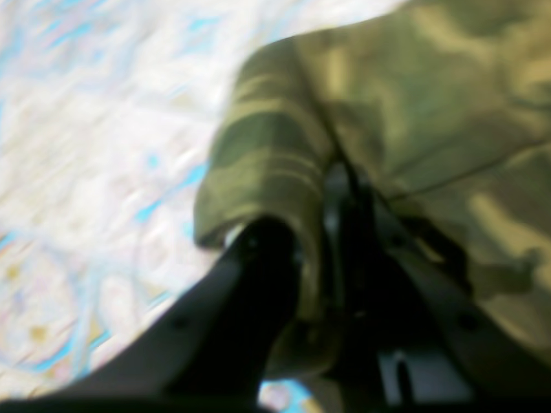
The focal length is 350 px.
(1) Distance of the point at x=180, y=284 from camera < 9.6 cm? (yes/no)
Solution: no
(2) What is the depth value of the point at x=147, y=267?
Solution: 22.0 cm
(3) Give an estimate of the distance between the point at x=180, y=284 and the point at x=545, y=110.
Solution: 19.8 cm
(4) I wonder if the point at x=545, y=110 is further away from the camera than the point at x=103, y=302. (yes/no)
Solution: no
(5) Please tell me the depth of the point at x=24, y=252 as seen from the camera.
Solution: 25.3 cm
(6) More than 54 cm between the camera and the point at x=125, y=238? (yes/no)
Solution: no
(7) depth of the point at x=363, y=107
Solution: 14.4 cm
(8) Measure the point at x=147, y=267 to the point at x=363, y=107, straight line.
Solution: 15.5 cm
